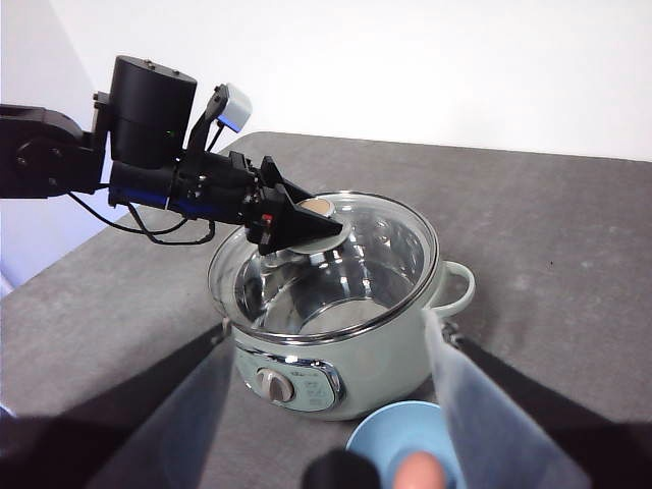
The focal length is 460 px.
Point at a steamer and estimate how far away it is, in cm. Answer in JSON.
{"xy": [346, 357], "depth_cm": 39.0}
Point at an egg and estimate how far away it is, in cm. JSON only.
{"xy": [420, 471], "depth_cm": 37.9}
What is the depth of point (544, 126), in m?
0.757
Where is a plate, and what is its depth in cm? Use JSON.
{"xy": [382, 437], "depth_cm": 41.1}
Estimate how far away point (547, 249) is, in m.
0.599
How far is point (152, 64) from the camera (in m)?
0.334
